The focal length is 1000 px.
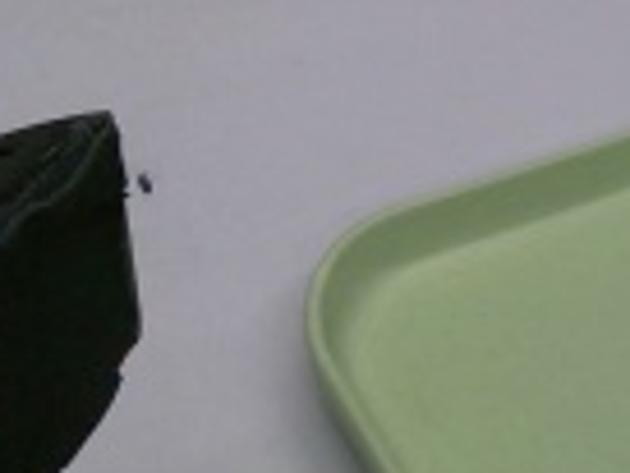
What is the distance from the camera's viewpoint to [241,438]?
199 millimetres

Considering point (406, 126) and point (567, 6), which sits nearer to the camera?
point (406, 126)

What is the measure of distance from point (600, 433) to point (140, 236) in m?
0.111

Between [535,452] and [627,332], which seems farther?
[627,332]

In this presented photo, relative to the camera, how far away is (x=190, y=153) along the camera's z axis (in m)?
0.260

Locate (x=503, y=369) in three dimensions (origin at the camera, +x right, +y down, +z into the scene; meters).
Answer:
(0.039, 0.027, 0.205)

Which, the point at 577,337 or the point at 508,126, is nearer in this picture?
the point at 577,337

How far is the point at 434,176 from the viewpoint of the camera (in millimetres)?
252

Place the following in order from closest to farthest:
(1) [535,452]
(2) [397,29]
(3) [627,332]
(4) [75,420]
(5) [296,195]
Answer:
(4) [75,420] → (1) [535,452] → (3) [627,332] → (5) [296,195] → (2) [397,29]

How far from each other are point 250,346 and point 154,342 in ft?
0.063

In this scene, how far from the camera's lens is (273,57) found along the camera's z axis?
11.45 inches

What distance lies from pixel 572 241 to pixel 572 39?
0.095 m

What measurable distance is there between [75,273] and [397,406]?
12.4cm

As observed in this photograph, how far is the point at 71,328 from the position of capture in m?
0.086

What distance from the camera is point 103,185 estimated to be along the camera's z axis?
8.8 centimetres

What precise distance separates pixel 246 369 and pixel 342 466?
0.030m

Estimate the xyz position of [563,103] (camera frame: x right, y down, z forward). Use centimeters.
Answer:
(7.0, -3.7, 27.4)

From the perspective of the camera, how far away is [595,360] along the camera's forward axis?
20.5 centimetres

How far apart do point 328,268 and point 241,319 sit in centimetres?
2.2

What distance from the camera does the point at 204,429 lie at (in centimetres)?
20.1

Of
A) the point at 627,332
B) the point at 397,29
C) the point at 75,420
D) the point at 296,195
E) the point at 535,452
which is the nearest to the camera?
the point at 75,420

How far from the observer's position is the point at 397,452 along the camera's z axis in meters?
0.192

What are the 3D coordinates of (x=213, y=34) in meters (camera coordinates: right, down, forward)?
(-0.028, -0.059, 0.300)
